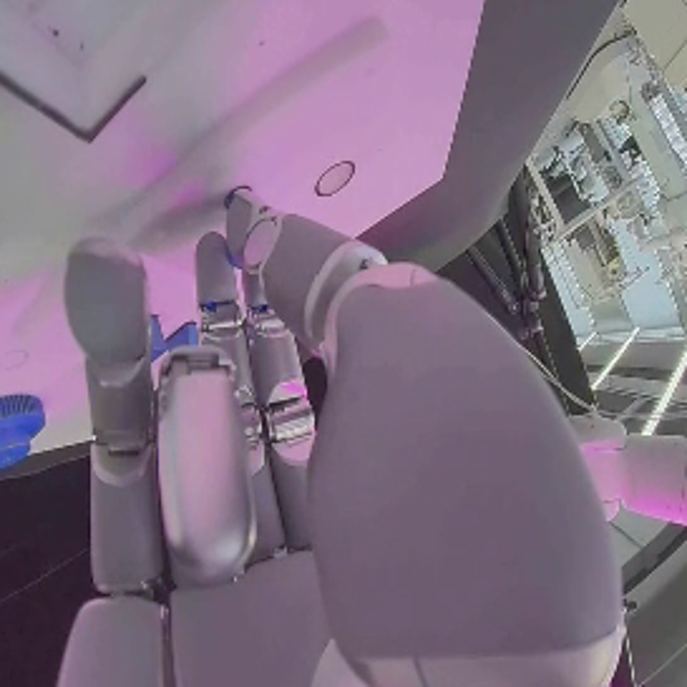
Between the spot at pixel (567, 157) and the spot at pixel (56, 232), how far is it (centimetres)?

Approximately 386.5 cm.

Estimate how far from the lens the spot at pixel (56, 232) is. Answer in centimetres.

Approximately 8.7 cm.

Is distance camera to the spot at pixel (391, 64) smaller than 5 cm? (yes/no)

No.

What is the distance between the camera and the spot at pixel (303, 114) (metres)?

Approximately 0.113 m.

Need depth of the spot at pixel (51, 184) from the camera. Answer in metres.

Approximately 0.073 m.

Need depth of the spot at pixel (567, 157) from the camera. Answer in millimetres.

Approximately 2784 mm.

